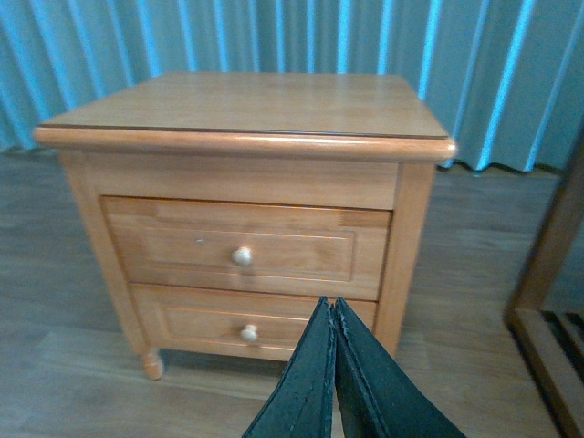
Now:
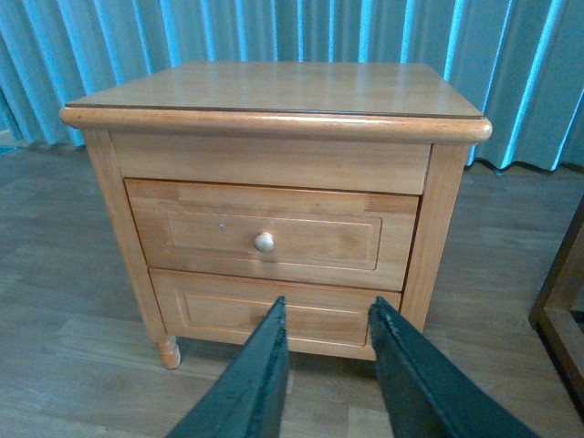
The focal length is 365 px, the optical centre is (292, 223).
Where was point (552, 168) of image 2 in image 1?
[525, 169]
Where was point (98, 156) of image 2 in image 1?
[73, 174]
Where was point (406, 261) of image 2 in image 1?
[380, 272]
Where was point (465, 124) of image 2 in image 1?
[431, 144]
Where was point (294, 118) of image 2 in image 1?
[267, 138]
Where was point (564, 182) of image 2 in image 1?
[537, 183]
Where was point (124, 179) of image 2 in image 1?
[101, 196]
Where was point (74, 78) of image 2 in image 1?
[50, 82]
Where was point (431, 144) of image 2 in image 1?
[399, 163]
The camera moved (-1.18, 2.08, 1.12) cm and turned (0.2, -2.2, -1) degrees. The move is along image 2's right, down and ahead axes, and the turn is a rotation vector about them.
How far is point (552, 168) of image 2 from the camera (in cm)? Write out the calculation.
In image 1: (525, 169)
Lens distortion: small
With the camera's turn undone = (525, 169) rotated by (-0.2, 2.2, 1) degrees = (546, 173)
Parallax in x = 546 - 552 = -6 px, too small to triangulate
Estimated depth ≈ 138.6 cm
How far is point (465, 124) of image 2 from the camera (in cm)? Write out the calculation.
In image 1: (431, 144)
Lens distortion: small
With the camera's turn undone = (431, 144) rotated by (-0.2, 2.2, 1) degrees = (449, 147)
Parallax in y = 147 - 124 = 23 px
Pixels from centre = 147 - 223 = -76 px
Depth = (focal length × move down - pixels from centre × move ahead) / parallax = (365 × 2.08 - (-76) × 1.12) / 23 = (759.2 - (-85.12)) / 23 = 844.32 / 23 = 36.7 cm
